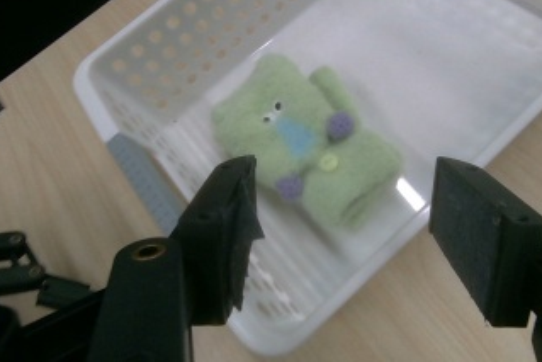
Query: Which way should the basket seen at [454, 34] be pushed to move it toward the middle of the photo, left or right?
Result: Left
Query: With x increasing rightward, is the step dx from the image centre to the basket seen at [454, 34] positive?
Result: Yes
